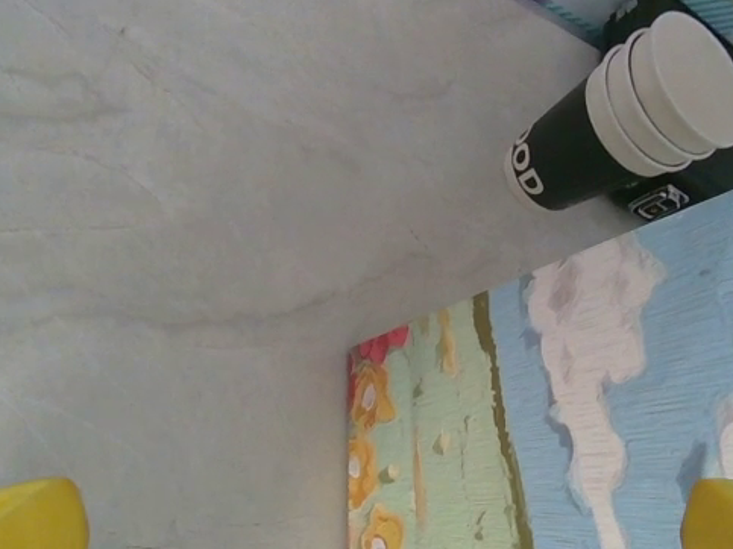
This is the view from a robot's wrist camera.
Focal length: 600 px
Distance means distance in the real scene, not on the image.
- How long would a straight line from the spot at pixel column 531, row 452 to the spot at pixel column 234, row 137 be?
- ~0.246 m
- Which is at less depth: the spot at pixel column 82, row 446 or the spot at pixel column 531, row 452?
- the spot at pixel column 531, row 452
- is the spot at pixel column 234, row 137 further away than 0.6 m from cam
- no
- What's the depth of the spot at pixel column 166, row 94 in this frame?
- ~0.343 m
- Need depth of the spot at pixel column 286, row 276 from the camera.
- ~0.344 m
- What's the camera depth reading for the spot at pixel column 202, row 122?
- ~0.349 m
